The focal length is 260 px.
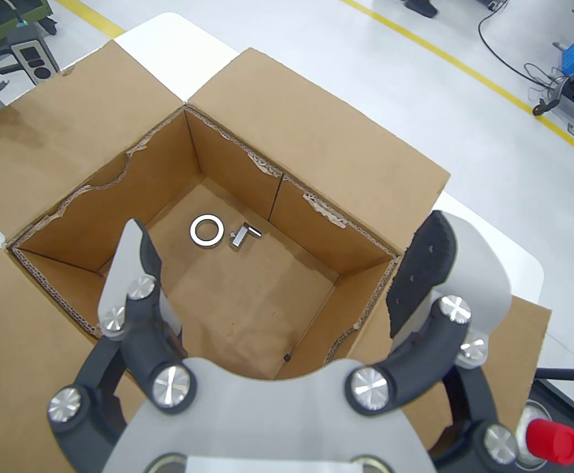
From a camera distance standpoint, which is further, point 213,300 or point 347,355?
point 213,300

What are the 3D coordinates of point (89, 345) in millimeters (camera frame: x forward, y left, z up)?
(211, 159, -88)

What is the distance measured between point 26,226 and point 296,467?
0.310 meters

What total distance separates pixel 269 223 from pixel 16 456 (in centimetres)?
35.4

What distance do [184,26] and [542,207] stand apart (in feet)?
6.005

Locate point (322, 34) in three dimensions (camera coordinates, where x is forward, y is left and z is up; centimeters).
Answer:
(154.1, -22.6, 130.3)

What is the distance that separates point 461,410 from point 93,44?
6.489ft

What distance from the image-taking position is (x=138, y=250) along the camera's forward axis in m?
0.093

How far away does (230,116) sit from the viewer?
29.0cm

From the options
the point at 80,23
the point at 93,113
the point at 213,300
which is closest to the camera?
the point at 93,113

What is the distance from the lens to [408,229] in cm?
27.8

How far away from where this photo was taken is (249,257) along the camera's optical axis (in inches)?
16.12

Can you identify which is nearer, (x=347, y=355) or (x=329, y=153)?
(x=347, y=355)

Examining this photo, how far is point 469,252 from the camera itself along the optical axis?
7.9 centimetres

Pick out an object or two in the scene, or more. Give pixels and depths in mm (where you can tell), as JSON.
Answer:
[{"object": "metal ring", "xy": [204, 229]}, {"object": "small metal bracket", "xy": [242, 233], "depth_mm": 396}]

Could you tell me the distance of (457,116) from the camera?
4.817 feet

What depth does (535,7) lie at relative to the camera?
213.2 centimetres

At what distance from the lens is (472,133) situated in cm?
144.2
